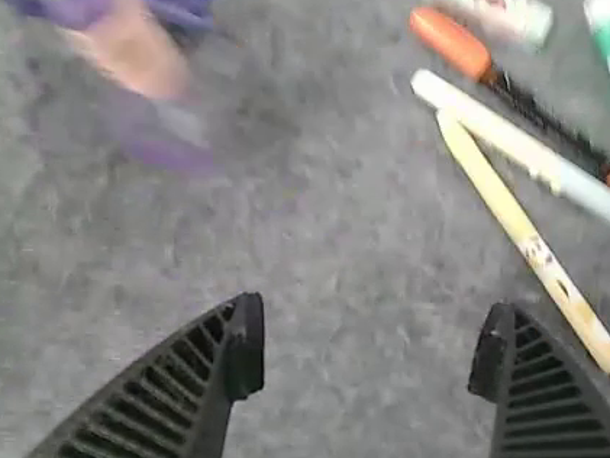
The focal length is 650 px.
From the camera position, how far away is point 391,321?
0.278 metres

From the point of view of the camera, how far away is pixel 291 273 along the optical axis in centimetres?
28.1

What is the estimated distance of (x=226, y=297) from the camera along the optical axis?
278mm

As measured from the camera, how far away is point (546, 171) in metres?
0.288

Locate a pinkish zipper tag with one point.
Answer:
[134, 42]

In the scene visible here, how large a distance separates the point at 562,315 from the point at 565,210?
1.84 inches

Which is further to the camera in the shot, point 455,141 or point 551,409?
point 455,141

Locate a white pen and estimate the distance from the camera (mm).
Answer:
(552, 167), 287 mm

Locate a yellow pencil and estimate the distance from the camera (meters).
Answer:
(531, 245), 0.278 meters

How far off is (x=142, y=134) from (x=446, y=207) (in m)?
0.139

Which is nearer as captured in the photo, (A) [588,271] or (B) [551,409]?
(B) [551,409]

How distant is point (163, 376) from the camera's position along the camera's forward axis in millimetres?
106

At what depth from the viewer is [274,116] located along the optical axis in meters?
0.295

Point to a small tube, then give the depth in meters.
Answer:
(487, 0), 0.299 meters

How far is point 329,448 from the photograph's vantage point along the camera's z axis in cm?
26.7

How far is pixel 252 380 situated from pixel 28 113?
0.715 feet

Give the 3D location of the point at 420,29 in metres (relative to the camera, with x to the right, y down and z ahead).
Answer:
(0.054, -0.093, 0.303)

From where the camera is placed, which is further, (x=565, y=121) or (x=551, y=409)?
(x=565, y=121)

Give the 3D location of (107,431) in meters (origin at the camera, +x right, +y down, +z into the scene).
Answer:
(-0.027, 0.028, 0.093)

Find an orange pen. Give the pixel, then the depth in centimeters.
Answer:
[523, 102], 29.7 centimeters

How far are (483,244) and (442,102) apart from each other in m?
0.067

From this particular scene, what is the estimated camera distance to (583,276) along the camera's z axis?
0.934 ft
